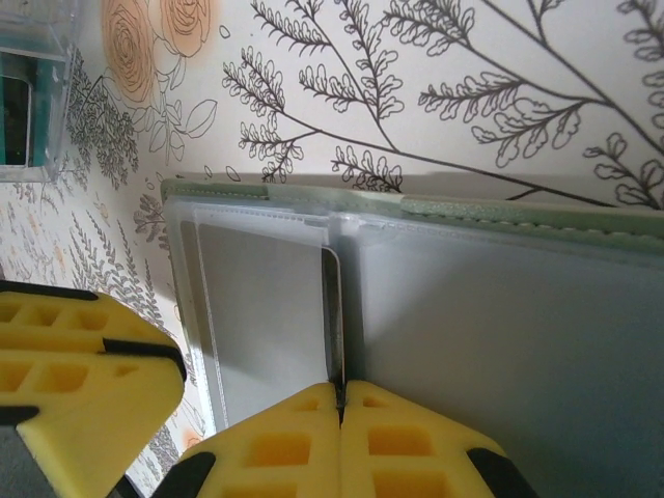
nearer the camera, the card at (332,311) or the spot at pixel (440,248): spot at pixel (440,248)
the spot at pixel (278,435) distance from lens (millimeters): 70
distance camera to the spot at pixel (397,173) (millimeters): 80
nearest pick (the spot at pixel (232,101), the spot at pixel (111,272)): spot at pixel (232,101)
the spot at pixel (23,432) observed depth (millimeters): 88
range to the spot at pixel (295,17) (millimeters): 87
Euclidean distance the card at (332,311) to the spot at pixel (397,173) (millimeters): 38
